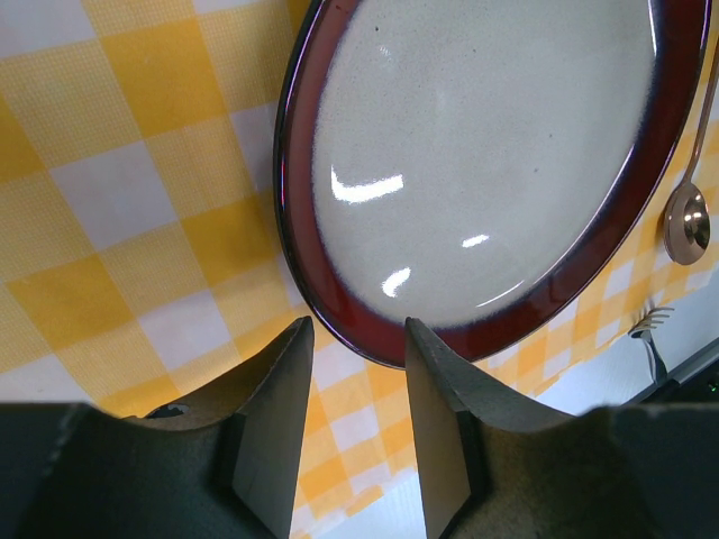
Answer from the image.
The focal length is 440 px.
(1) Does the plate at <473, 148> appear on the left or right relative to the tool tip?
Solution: right
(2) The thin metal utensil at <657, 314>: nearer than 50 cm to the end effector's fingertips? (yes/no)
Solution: Yes
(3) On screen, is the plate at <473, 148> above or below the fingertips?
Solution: Above
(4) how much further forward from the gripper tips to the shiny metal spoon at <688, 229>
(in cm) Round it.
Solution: 12
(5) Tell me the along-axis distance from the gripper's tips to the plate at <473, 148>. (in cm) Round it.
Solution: 7
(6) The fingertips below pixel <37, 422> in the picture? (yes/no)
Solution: No
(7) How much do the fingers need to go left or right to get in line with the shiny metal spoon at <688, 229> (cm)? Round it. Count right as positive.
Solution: 21
